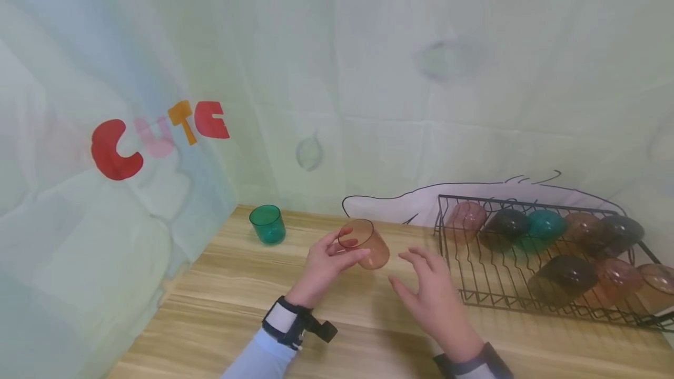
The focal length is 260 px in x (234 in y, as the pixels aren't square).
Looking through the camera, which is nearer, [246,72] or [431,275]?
[431,275]

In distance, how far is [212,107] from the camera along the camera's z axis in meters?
0.550

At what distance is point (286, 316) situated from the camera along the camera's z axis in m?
0.381

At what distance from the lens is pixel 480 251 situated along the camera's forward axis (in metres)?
0.598

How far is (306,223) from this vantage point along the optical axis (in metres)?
0.763

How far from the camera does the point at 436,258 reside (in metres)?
0.421

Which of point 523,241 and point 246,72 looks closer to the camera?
point 246,72

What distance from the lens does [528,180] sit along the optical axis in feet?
1.864

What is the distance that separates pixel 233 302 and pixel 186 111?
45.3 cm

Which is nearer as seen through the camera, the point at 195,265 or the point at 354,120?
the point at 354,120

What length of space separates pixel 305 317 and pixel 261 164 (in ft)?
1.350

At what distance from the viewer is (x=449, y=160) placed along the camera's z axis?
55.5cm

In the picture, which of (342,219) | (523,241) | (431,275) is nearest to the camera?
(431,275)

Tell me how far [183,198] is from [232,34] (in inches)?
14.47

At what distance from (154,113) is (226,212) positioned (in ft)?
1.119

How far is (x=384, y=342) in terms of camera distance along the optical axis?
494 millimetres

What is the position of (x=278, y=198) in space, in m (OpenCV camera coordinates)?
(-0.192, 0.027, 0.716)

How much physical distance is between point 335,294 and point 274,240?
21.5 centimetres

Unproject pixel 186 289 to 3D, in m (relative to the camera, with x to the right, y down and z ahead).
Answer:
(-0.351, 0.242, 0.561)

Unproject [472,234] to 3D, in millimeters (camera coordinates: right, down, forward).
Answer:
(305, 120, 628)

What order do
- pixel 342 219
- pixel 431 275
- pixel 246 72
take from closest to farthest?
pixel 431 275
pixel 246 72
pixel 342 219

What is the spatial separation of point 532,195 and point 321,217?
530 millimetres

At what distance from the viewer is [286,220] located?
760 millimetres
